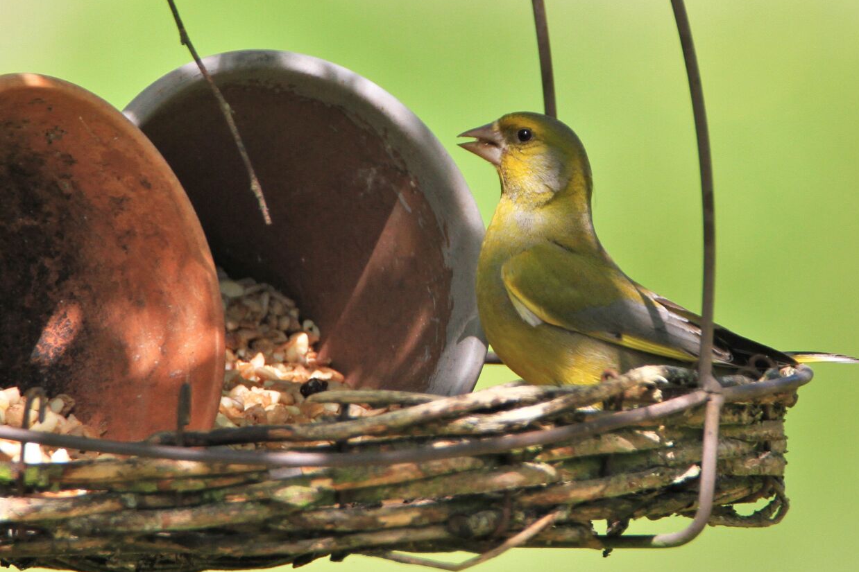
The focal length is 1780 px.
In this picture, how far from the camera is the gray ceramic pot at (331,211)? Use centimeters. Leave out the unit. 61.2
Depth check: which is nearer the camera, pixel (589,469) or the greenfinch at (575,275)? pixel (589,469)
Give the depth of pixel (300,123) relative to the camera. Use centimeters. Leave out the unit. 59.9
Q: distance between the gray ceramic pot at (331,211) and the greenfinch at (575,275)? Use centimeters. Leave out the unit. 9.6
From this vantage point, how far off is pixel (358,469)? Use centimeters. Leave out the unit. 43.3
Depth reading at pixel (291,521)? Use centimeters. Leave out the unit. 43.2
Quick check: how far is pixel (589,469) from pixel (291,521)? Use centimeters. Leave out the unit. 7.7
